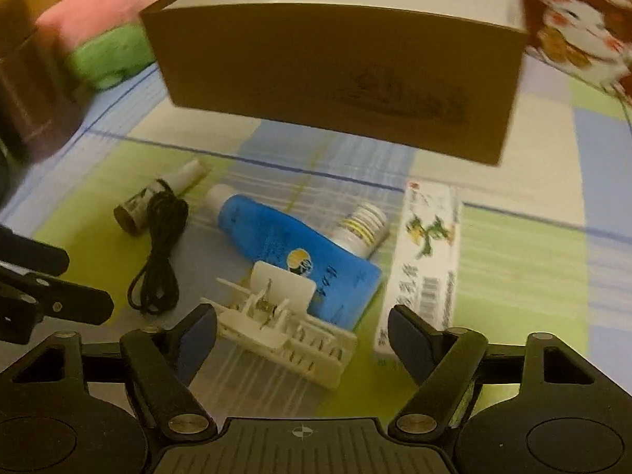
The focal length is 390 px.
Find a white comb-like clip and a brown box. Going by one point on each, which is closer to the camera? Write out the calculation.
White comb-like clip: at (269, 319), depth ≈ 18.2 cm
Brown box: at (399, 45), depth ≈ 24.4 cm
Compare the depths: 18.2 < 24.4
Answer: white comb-like clip
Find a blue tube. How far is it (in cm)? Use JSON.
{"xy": [263, 232], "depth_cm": 24.5}
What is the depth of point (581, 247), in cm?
22.5
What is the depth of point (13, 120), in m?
0.341
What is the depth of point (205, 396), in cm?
19.9
